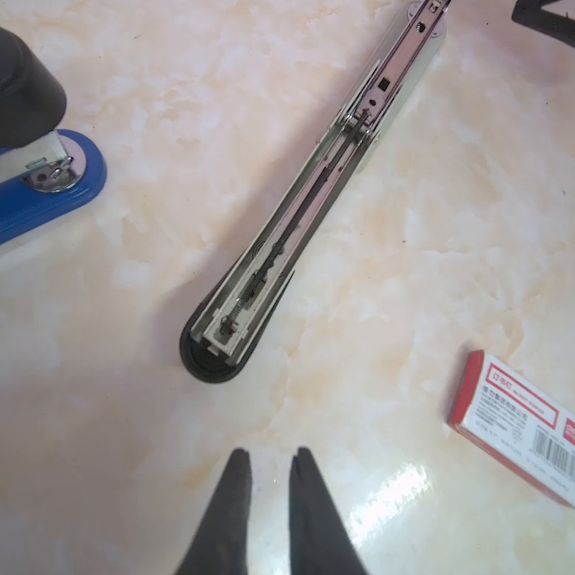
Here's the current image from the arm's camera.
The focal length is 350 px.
left/right + up/down from the gripper axis to the opened stapler
[A] right 3.2 cm, up 3.7 cm
[B] right 3.2 cm, down 3.7 cm
[C] left 3.2 cm, down 3.7 cm
[D] left 3.2 cm, up 3.7 cm
A

Robot, how far are your fingertips from the closed staple box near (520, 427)?
[A] 14.9 cm
[B] 9.3 cm
A

Quick check: fingertips to the opened stapler, along the approach axis, how far?
[A] 37.6 cm
[B] 22.3 cm
[C] 13.3 cm
[D] 63.2 cm
C

